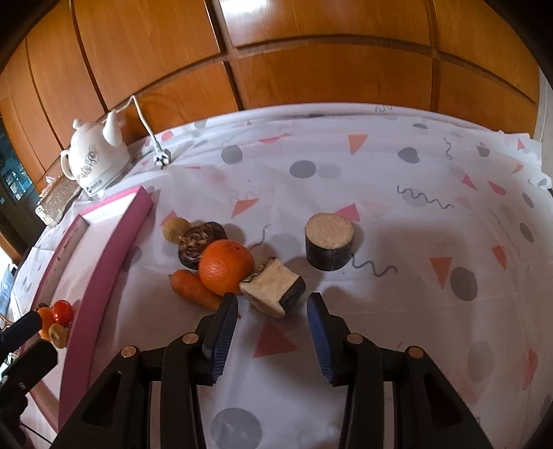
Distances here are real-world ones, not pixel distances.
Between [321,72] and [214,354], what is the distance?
1.342 feet

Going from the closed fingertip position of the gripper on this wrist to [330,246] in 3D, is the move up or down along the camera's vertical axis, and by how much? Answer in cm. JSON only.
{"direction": "up", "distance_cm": 3.3}

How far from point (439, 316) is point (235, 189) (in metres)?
0.227

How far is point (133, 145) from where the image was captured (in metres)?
0.416

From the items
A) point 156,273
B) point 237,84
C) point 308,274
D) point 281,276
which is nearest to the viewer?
point 281,276

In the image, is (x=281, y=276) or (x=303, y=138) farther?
(x=303, y=138)

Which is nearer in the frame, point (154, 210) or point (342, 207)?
point (342, 207)

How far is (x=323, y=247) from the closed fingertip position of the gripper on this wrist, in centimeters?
4.5

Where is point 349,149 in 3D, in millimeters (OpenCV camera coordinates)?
(94, -111, 228)

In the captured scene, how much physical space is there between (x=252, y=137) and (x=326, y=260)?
24.8 cm

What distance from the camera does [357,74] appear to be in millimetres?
263

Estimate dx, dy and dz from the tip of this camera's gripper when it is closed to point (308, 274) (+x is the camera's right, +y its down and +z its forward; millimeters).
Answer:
(25, -13, 20)

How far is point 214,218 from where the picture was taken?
20.6 centimetres

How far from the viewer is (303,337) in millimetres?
119

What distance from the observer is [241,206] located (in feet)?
0.691

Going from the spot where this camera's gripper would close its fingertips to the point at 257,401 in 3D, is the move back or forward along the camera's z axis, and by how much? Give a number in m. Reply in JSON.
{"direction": "back", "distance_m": 0.033}

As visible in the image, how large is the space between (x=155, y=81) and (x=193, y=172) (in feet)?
0.990

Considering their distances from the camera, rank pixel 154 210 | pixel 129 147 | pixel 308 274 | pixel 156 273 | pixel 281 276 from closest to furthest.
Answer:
pixel 281 276 < pixel 308 274 < pixel 156 273 < pixel 154 210 < pixel 129 147

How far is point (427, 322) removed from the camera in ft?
0.342

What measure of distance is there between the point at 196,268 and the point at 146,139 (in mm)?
438

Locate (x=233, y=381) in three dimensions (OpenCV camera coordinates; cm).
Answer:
(-2.3, 8.5, 10.7)

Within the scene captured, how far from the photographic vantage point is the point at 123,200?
0.239 meters

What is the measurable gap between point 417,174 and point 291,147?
156 mm

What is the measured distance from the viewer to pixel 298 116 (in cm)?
33.2

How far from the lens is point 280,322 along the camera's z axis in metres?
0.129

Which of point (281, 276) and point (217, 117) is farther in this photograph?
point (217, 117)

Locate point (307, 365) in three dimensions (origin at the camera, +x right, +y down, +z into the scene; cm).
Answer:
(2.1, 7.2, 10.8)
